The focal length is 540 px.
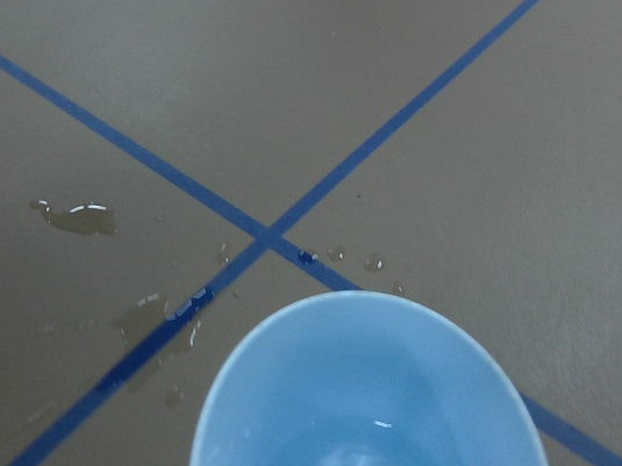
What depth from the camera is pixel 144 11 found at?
0.458m

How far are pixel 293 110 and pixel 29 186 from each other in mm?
175

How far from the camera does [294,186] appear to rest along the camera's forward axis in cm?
32.3

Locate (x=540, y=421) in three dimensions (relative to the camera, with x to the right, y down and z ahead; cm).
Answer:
(9.9, 8.1, 23.3)

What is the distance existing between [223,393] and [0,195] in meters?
0.250

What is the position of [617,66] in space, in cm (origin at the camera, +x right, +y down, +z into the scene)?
(22.3, -12.1, 38.9)

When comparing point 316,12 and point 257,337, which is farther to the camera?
point 316,12

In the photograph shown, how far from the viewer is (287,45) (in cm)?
41.9

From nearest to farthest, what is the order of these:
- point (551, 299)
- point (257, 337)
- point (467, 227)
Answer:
point (257, 337)
point (551, 299)
point (467, 227)

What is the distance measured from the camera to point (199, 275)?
0.930 ft

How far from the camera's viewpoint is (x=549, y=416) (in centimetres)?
23.3

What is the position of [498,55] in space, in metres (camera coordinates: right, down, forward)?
(0.141, -0.134, 0.403)

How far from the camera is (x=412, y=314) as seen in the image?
0.161 metres

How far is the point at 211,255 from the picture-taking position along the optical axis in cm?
29.2

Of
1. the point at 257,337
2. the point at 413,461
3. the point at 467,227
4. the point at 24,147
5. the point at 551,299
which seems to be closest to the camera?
the point at 257,337

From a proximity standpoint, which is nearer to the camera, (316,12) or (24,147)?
(24,147)

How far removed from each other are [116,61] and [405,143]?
0.233 m

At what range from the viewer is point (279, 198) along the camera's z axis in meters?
0.317

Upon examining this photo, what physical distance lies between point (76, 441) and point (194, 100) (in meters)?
0.236

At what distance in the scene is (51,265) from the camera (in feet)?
0.951

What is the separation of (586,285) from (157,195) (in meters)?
0.242

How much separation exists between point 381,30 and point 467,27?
2.72 inches

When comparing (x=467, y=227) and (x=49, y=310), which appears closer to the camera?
(x=49, y=310)
